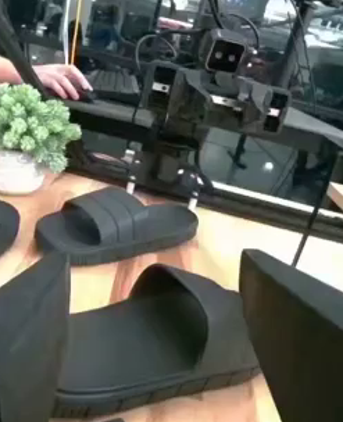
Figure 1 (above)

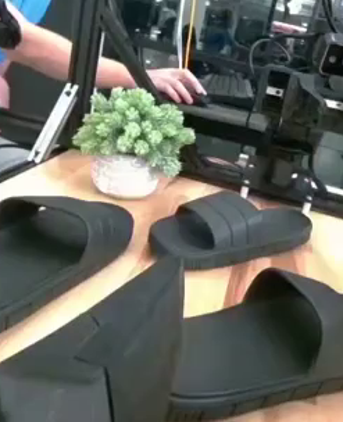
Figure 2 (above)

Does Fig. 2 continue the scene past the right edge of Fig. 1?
no
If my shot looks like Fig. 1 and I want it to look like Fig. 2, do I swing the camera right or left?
left
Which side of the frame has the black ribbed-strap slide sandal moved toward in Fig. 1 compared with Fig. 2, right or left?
left
